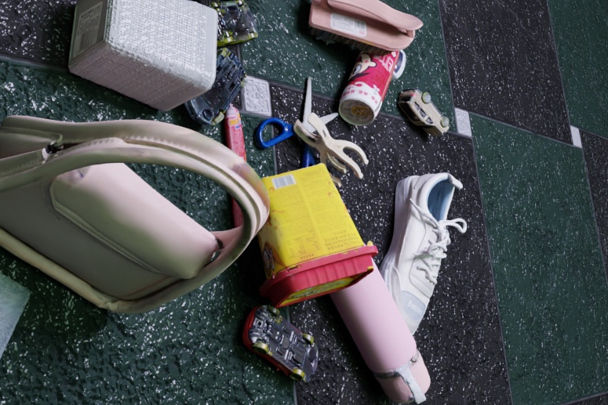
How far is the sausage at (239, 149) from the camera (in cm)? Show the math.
Edges: (231, 105), (241, 225)
Actual size across the line of sight ≈ 13.2 cm
Apparent size = √((241 - 231)² + (225 - 105)²) = 120 px
Focal length ≈ 720 px
Depth = focal length × actual size / apparent size = 720 × 13.2 / 120 = 79.2 cm
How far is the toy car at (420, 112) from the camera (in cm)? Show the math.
Edges: (406, 89), (440, 135)
Actual size across the line of sight ≈ 8.5 cm
Apparent size = √((440 - 406)² + (135 - 89)²) = 57 px
Depth = focal length × actual size / apparent size = 720 × 8.5 / 57 = 107.4 cm
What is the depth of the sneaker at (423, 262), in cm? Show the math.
Edges: (444, 172), (411, 333)
Actual size across the line of sight ≈ 21.8 cm
Apparent size = √((444 - 411)² + (333 - 172)²) = 164 px
Depth = focal length × actual size / apparent size = 720 × 21.8 / 164 = 95.7 cm
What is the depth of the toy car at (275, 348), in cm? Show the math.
Edges: (247, 317), (317, 365)
Actual size across the line of sight ≈ 9.1 cm
Apparent size = √((317 - 247)² + (365 - 317)²) = 85 px
Depth = focal length × actual size / apparent size = 720 × 9.1 / 85 = 77.1 cm
